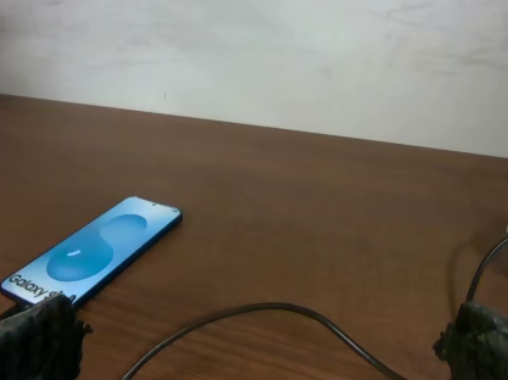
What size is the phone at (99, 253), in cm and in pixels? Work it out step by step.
Real size ≈ 15.6 cm
Opposite edges: (24, 304), (171, 207)
Size in the image = sqrt((171 - 24)^2 + (304 - 207)^2) = 176 px
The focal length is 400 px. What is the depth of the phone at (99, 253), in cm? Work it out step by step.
Depth = focal length * real size / size in the image = 400 * 15.6 / 176 = 35.5 cm
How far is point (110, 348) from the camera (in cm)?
27.9
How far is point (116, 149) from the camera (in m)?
0.560
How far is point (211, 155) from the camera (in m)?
0.554
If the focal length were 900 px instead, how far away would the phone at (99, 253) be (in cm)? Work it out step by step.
Depth = focal length * real size / size in the image = 900 * 15.6 / 176 = 79.8 cm
